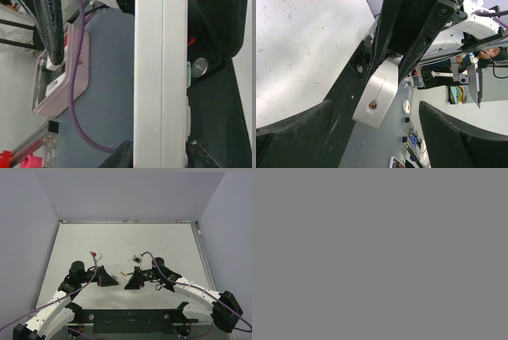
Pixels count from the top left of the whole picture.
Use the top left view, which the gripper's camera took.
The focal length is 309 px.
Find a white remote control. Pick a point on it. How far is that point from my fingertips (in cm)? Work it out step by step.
Where the fingertips would meet: at (161, 148), depth ≈ 14.9 cm
White remote control: at (158, 84), depth ≈ 11.0 cm
Ahead = object depth - fingertip depth = 11.0 - 14.9 = -3.9 cm
Right of the fingertips ≈ 0.0 cm
Down from the fingertips ≈ -2.8 cm
Total distance = √(ahead² + right² + down²) = √((-3.9)² + 0.0² + (-2.8)²) = 4.8 cm
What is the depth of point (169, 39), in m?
0.11
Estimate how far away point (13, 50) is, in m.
2.81
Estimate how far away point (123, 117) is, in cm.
56.0
